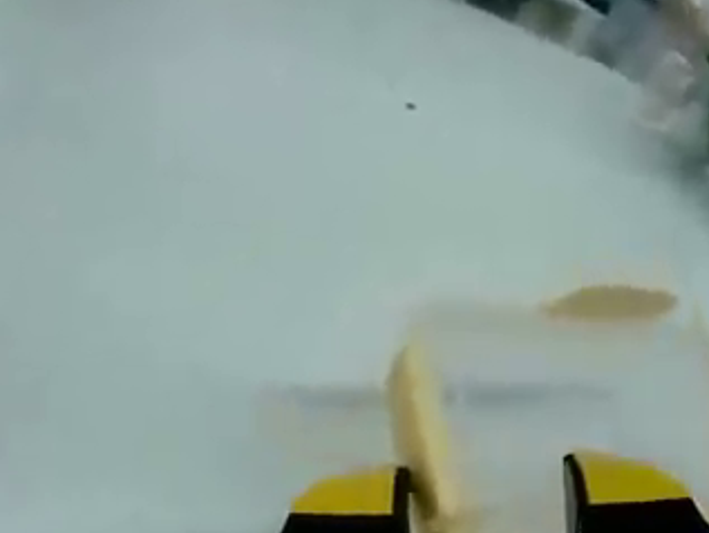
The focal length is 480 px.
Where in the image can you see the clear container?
(564, 399)

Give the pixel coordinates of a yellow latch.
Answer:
(421, 444)

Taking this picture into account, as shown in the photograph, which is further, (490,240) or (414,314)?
(490,240)

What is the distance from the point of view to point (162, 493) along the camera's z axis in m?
0.148

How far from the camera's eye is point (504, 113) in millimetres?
486

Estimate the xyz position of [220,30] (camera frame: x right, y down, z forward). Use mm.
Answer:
(-147, -225, 421)

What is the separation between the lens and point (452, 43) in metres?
0.630

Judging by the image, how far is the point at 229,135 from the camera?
304mm

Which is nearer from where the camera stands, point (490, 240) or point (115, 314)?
point (115, 314)

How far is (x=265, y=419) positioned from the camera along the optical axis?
0.182 metres

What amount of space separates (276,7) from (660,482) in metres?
0.583

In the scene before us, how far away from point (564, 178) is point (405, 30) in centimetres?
33.4

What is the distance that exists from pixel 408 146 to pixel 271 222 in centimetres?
15.0

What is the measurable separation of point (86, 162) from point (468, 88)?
0.416 m

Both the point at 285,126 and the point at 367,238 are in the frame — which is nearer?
the point at 367,238

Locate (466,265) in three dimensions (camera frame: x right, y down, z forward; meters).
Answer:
(0.067, -0.001, 0.283)

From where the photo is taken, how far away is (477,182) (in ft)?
1.172

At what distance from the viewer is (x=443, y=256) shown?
28.2cm

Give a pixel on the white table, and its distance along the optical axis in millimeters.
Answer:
[95, 220], 223 millimeters

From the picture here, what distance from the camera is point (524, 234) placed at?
32.6 cm
